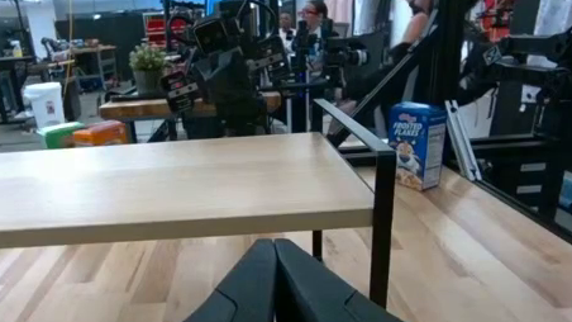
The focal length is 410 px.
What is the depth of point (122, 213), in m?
0.259
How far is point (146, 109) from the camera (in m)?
1.881
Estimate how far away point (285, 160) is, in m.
0.344
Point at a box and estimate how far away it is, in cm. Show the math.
Location: (418, 119)
Edge pixels: (412, 186), (419, 104)
Span in pixels = √((419 - 412)² + (186 - 104)²) = 82 px
Real span ≈ 13.0 cm
Depth = focal length · real span / span in pixels = 410 · 13.0 / 82 = 65.0 cm
